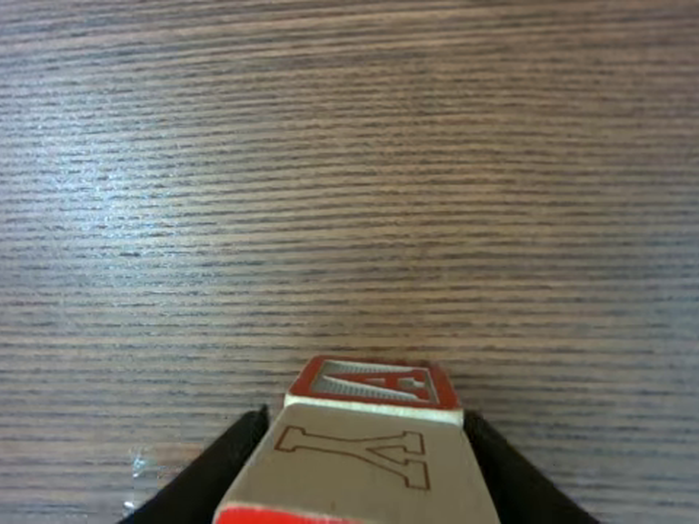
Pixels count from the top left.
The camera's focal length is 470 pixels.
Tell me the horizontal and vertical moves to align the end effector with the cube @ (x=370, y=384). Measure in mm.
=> right by 2, then up by 15
